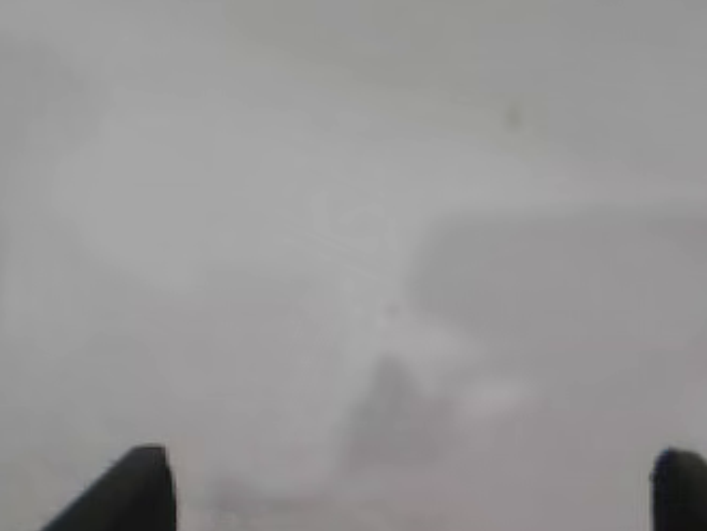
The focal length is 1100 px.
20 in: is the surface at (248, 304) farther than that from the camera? No.
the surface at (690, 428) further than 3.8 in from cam Yes.
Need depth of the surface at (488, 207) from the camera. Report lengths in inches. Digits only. 9.6
